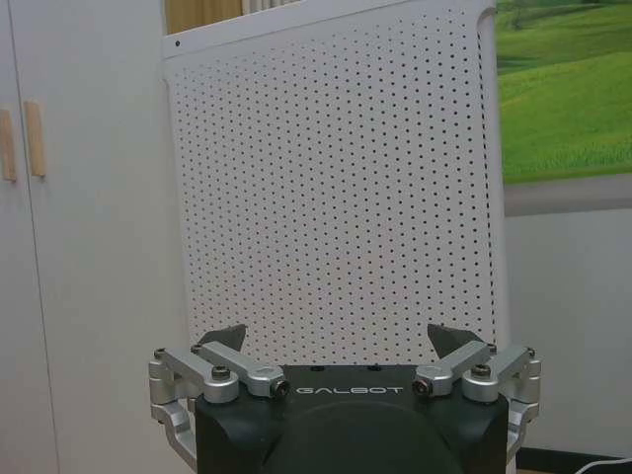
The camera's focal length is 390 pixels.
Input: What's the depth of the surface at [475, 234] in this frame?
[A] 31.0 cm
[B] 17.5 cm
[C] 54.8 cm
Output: [C]
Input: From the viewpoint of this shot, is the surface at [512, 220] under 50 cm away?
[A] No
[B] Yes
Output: [A]
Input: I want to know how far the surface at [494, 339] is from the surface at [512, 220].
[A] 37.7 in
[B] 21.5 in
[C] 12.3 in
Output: [B]
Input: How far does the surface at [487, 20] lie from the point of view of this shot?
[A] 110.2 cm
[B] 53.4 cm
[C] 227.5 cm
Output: [B]
